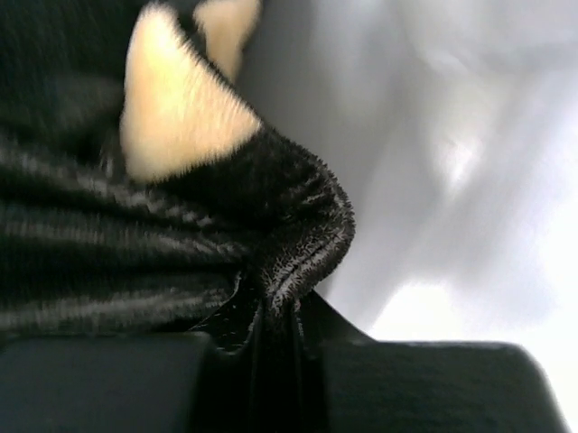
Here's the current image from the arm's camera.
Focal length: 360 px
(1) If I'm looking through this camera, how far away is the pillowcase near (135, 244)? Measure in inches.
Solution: 5.1
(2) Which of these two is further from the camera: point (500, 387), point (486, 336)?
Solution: point (486, 336)
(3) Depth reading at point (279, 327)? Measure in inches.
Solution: 3.7
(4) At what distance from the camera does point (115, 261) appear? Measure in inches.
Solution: 5.1
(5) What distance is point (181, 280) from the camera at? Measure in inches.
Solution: 5.2
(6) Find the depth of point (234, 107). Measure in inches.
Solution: 4.6
